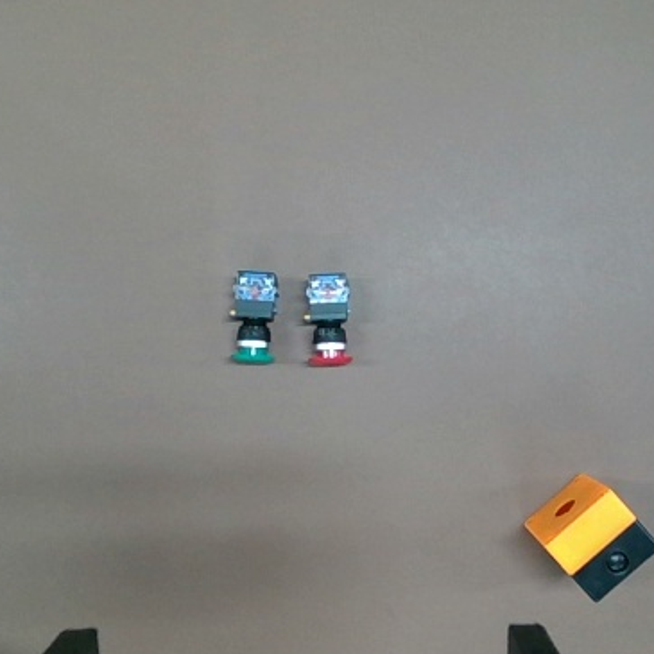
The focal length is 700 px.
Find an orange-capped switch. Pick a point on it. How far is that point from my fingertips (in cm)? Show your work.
Where the fingertips would meet: pixel (304, 638), depth ~ 16.4 cm
Orange-capped switch: pixel (593, 536), depth ~ 56.1 cm
Forward = object depth - fingertip depth = 56.1 - 16.4 = 39.7 cm
Right of the fingertips ~ 20.9 cm
Down from the fingertips ~ 6.2 cm
Total distance = sqrt(forward**2 + right**2 + down**2) = sqrt(39.7**2 + 20.9**2 + 6.2**2) = 45.3 cm
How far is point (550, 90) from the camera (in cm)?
60.7
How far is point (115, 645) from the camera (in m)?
0.645
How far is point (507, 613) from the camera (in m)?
0.641
